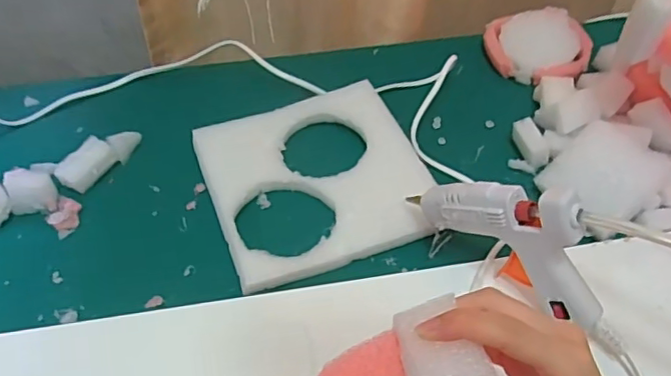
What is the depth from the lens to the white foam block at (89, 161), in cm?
50.4
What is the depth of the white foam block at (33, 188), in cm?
48.3
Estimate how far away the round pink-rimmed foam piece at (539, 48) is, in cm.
57.7
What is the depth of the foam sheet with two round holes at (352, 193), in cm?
49.0
